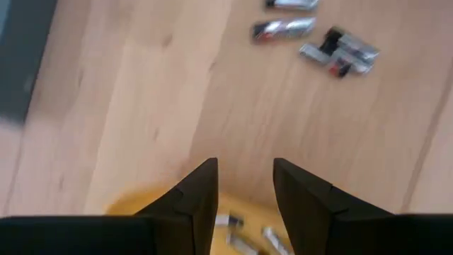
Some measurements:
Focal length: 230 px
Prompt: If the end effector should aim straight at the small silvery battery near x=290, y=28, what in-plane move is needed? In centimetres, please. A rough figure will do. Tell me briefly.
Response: Roughly 4 centimetres to the right and 7 centimetres up.

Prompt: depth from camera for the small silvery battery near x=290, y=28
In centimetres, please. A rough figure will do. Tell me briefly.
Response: 19 centimetres.

